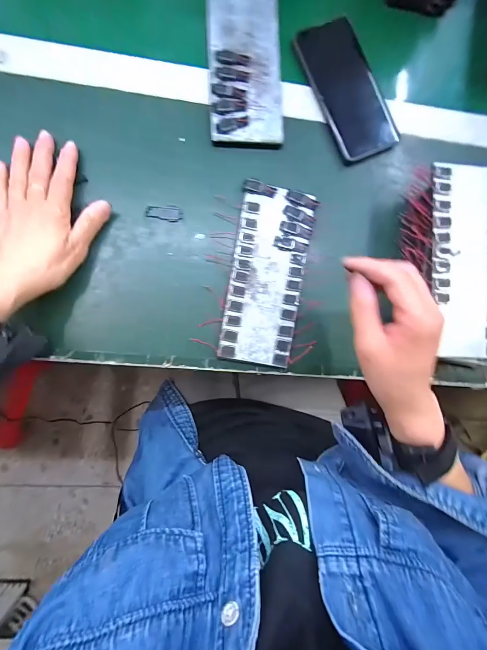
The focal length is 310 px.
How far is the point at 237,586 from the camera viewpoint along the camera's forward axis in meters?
0.178

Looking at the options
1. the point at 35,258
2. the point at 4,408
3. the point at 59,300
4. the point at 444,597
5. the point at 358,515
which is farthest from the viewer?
the point at 4,408

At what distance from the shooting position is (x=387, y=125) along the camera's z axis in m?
0.364

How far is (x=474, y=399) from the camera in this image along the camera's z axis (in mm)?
575

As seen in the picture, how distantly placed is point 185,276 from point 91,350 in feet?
0.424

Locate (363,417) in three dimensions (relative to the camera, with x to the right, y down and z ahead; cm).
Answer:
(11.9, 9.2, 30.3)

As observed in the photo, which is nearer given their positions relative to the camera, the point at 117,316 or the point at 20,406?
the point at 117,316

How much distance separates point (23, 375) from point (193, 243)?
832 mm

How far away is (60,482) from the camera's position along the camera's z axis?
97.7cm

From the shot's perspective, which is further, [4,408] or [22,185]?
[4,408]

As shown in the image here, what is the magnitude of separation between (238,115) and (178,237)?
15.3cm

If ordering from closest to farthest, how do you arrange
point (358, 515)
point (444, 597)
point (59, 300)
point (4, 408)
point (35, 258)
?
1. point (444, 597)
2. point (358, 515)
3. point (35, 258)
4. point (59, 300)
5. point (4, 408)

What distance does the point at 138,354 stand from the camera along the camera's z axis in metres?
0.338

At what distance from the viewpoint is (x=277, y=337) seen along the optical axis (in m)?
0.346

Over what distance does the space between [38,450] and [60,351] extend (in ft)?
2.936

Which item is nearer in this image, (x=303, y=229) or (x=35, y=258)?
(x=35, y=258)

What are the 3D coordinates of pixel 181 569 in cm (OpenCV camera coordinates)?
(-3.9, 15.4, 19.3)

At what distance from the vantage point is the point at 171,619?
0.569 feet

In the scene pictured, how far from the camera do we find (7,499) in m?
0.953

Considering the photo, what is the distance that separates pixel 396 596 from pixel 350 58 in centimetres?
52.2

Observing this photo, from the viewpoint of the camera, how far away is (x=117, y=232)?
1.101ft

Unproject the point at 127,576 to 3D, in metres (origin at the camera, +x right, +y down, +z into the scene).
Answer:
(-0.071, 0.153, 0.186)

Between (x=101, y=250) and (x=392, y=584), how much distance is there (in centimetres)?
37.3
